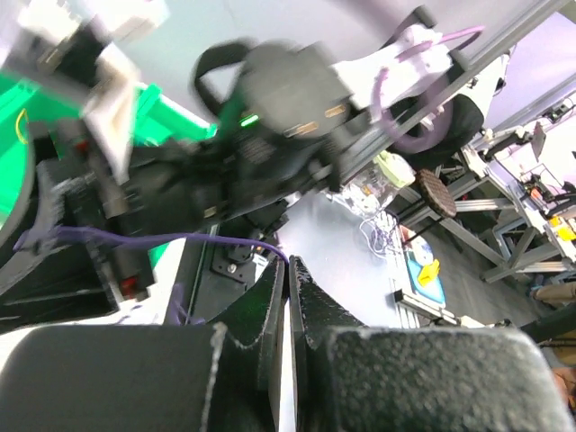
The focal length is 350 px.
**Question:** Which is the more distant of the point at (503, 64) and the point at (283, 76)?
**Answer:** point at (503, 64)

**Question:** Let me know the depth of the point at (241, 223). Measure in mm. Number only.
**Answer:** 615

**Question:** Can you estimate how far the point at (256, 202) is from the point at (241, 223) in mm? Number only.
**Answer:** 383

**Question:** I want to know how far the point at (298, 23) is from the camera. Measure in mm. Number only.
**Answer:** 669

